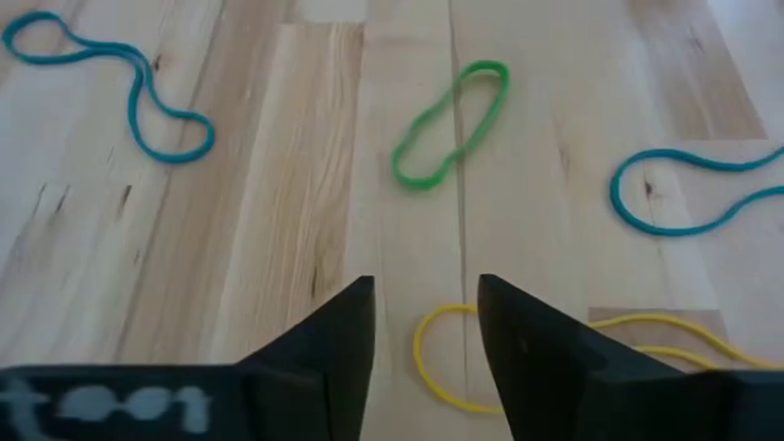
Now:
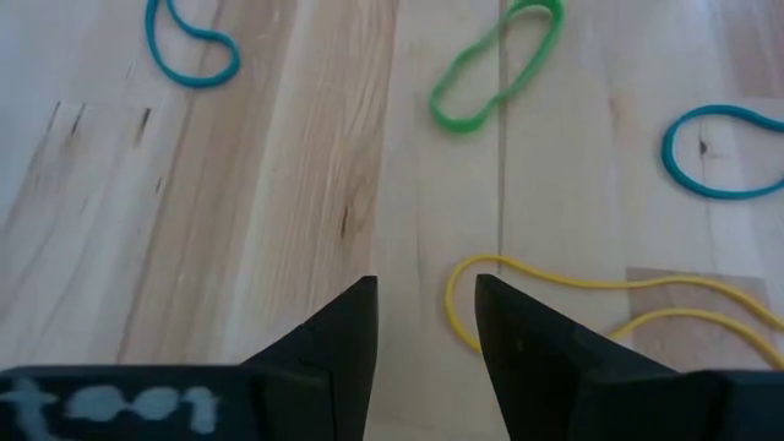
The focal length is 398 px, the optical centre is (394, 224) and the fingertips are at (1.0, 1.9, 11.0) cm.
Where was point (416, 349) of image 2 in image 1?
[387, 402]
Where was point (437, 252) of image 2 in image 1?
[404, 305]
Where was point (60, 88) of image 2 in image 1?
[48, 171]
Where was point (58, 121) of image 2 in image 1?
[43, 202]
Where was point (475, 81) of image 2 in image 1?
[433, 140]
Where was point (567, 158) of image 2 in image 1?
[523, 207]
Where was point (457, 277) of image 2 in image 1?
[423, 330]
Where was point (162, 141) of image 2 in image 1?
[142, 214]
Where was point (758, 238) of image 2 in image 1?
[709, 271]
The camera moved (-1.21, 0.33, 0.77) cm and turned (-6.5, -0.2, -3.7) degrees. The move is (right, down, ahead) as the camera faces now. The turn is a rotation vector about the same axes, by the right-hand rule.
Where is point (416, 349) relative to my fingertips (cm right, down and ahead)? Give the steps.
Same point in image 1: (387, 402)
Lens distortion: small
Without the rotation = (387, 402) rotated by (6.5, 0.2, 3.7) degrees = (379, 350)
Disparity in x = 379 - 416 = -37 px
Pixels from centre = 379 - 394 = -15 px
Depth = (focal length * move right - pixels from centre * move ahead) / disparity = (398 * (-1.21) - (-15) * 0.77) / (-37) = (-481.58 - (-11.55)) / (-37) = -470.03 / (-37) = 12.7 cm
Right of the camera = (x - centre x) * depth / focal length = (416 - 394) * 12.7 / 398 = 0.7 cm
Down from the camera = (y - centre y) * depth / focal length = (349 - 224) * 12.7 / 398 = 4.0 cm
Offset = (right, down, depth) - fingertips = (0.7, 4.0, 12.7) - (1.0, 1.9, 11.0) = (-0.3, 2.1, 1.7) cm
Would closing now pinch that exact spot? no
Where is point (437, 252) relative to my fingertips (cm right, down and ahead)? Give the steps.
Same point in image 1: (404, 305)
Lens distortion: small
Without the rotation = (404, 305) rotated by (6.5, 0.2, 3.7) degrees = (401, 259)
Disparity in x = 401 - 437 = -36 px
Pixels from centre = 401 - 394 = 7 px
Depth = (focal length * move right - pixels from centre * move ahead) / disparity = (398 * (-1.21) - 7 * 0.77) / (-36) = (-481.58 - 5.39) / (-36) = -486.97 / (-36) = 13.5 cm
Right of the camera = (x - centre x) * depth / focal length = (437 - 394) * 13.5 / 398 = 1.5 cm
Down from the camera = (y - centre y) * depth / focal length = (252 - 224) * 13.5 / 398 = 0.9 cm
Offset = (right, down, depth) - fingertips = (1.5, 0.9, 13.5) - (1.0, 1.9, 11.0) = (0.5, -1.0, 2.5) cm
Would closing now pinch that exact spot? no
